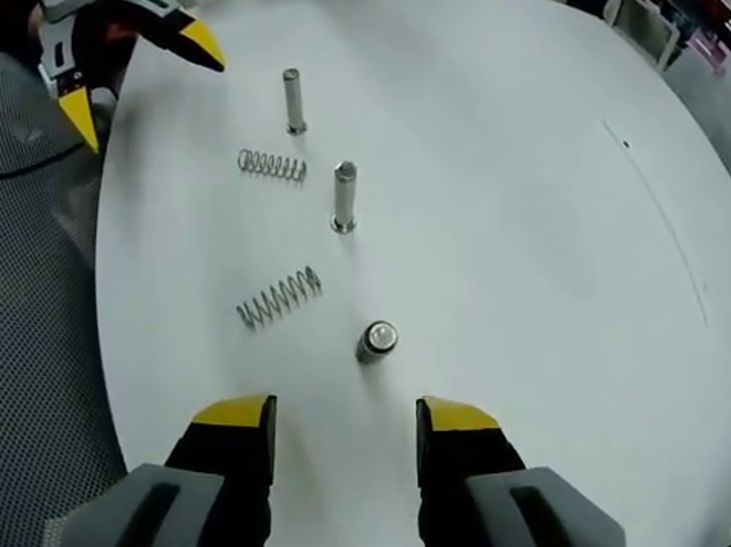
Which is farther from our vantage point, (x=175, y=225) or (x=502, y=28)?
(x=502, y=28)

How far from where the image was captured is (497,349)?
7.67 inches

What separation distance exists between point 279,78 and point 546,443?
38.4 centimetres

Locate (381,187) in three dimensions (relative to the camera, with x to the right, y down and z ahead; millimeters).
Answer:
(12, -63, 230)

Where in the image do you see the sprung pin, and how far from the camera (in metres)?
(373,339), 0.136 metres

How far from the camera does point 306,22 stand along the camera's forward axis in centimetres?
31.9

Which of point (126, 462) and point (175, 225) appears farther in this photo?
point (175, 225)

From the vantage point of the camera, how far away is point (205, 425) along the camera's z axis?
0.265 feet

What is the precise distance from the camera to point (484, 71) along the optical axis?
0.305m

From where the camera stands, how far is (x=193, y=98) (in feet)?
0.836

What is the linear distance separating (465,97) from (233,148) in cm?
22.8

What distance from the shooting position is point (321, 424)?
0.560ft

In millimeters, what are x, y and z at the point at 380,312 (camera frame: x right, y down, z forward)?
(9, 24, 197)

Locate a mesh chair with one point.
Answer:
[8, 284]

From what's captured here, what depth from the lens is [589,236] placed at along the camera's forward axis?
0.235 m

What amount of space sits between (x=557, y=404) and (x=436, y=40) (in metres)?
0.405

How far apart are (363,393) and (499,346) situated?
0.303 ft

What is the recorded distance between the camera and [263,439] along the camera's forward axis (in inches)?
3.17

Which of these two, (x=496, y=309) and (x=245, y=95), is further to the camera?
(x=245, y=95)
